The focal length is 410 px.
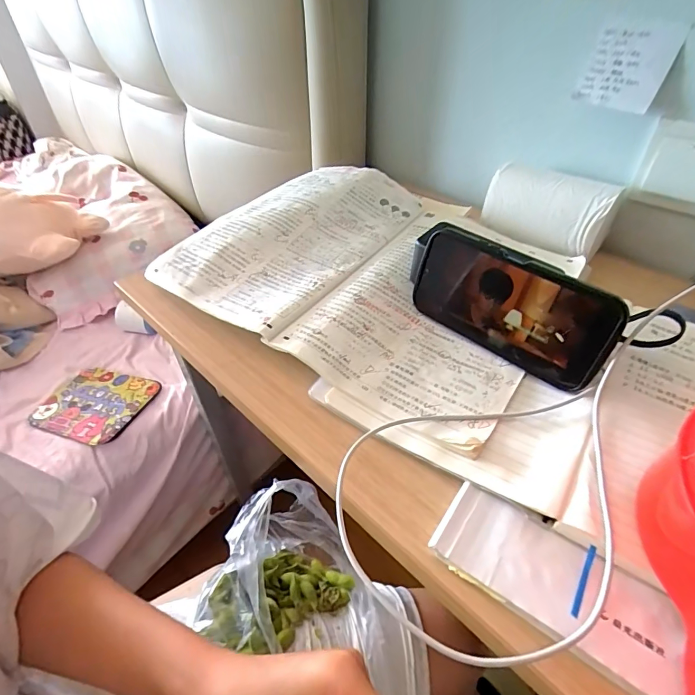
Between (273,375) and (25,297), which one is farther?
(25,297)

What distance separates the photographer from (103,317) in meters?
0.836

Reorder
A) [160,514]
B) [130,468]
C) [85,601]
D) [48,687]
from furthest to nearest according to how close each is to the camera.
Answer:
[160,514]
[130,468]
[48,687]
[85,601]

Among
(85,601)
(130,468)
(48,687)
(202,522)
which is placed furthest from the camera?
(202,522)

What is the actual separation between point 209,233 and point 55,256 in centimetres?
49.9

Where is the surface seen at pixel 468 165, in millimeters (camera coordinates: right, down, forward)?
(220, -331, 753)

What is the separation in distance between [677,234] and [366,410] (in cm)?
40.0

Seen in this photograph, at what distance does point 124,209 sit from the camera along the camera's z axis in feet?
2.996

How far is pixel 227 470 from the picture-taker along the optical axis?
0.787 meters

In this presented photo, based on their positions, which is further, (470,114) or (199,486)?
(199,486)

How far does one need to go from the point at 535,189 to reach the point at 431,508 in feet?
1.224

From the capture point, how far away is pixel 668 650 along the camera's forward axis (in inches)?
8.44

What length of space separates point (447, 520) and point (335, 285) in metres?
0.243

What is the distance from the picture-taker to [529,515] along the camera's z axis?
0.265 metres

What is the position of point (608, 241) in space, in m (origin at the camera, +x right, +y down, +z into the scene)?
(0.316, -0.129, 0.501)

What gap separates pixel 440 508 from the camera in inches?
10.88

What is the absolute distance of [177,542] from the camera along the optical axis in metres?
0.771

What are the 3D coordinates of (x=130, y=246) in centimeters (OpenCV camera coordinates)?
(-44.8, -20.8, 85.4)

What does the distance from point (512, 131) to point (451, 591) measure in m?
0.705

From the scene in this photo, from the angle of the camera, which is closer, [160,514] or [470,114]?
[470,114]

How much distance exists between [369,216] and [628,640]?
1.432 ft

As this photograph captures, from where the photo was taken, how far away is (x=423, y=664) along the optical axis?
0.397 metres

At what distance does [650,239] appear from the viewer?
0.468 meters
